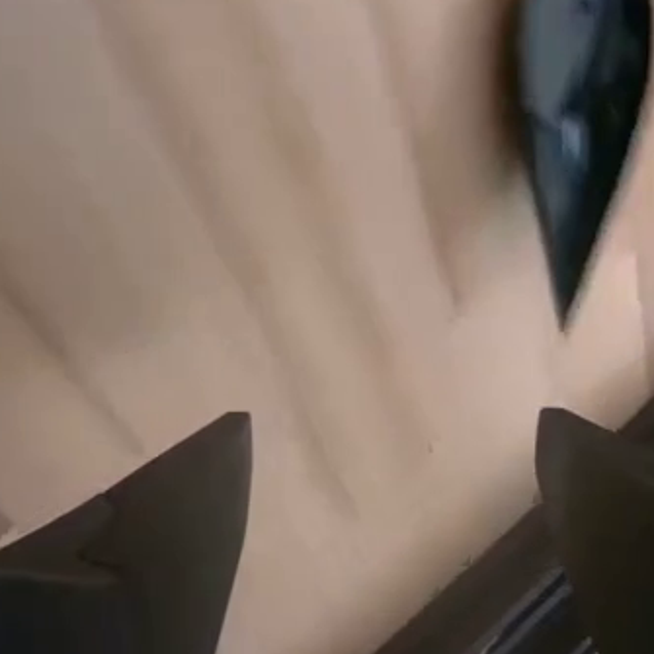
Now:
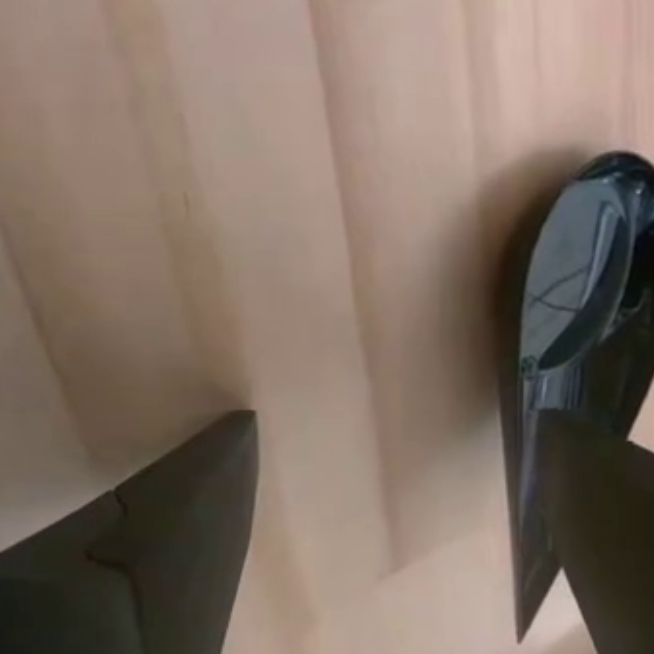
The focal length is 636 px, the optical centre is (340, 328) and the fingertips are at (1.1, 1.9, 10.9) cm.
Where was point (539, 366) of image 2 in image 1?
[549, 119]
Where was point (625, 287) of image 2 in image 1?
[614, 35]
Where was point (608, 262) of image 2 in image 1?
[598, 17]
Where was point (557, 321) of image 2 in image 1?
[559, 76]
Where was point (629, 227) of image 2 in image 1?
out of view
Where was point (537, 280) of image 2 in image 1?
[537, 41]
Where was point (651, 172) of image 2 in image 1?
out of view
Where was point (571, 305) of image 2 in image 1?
[568, 60]
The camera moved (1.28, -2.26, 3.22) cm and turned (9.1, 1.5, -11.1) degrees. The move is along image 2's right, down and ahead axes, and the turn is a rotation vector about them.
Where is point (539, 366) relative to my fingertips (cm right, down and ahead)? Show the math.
Same point in image 1: (549, 119)
Lens distortion: small
With the camera's turn undone = (549, 119) rotated by (-9.1, -1.5, 11.1) degrees = (549, 267)
Disparity in y = 267 - 366 = -99 px
Pixels from centre = 267 - 328 = -61 px
Depth = (focal length · move down - pixels from centre · move ahead) / disparity = (636 · (-2.26) - (-61) · 3.22) / (-99) = (-1437.36 - (-196.42)) / (-99) = -1240.94 / (-99) = 12.5 cm
Right of the camera = (x - centre x) · depth / focal length = (539 - 340) · 12.5 / 636 = 3.9 cm
Down from the camera = (y - centre y) · depth / focal length = (366 - 328) · 12.5 / 636 = 0.7 cm
Offset = (right, down, depth) - fingertips = (3.9, 0.7, 12.5) - (1.1, 1.9, 10.9) = (2.8, -1.2, 1.6) cm
Between the fingers? no
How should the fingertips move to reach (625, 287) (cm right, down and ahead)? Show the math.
Same point in image 1: (614, 35)
Lens distortion: small
With the camera's turn undone = (614, 35) rotated by (-9.1, -1.5, 11.1) degrees = (620, 204)
Disparity in y = 204 - 287 = -83 px
Pixels from centre = 204 - 328 = -124 px
Depth = (focal length · move down - pixels from centre · move ahead) / disparity = (636 · (-2.26) - (-124) · 3.22) / (-83) = (-1437.36 - (-399.28)) / (-83) = -1038.08 / (-83) = 12.5 cm
Right of the camera = (x - centre x) · depth / focal length = (625 - 340) · 12.5 / 636 = 5.6 cm
Down from the camera = (y - centre y) · depth / focal length = (287 - 328) · 12.5 / 636 = -0.8 cm
Offset = (right, down, depth) - fingertips = (5.6, -0.8, 12.5) - (1.1, 1.9, 10.9) = (4.5, -2.7, 1.6) cm
Between the fingers? no
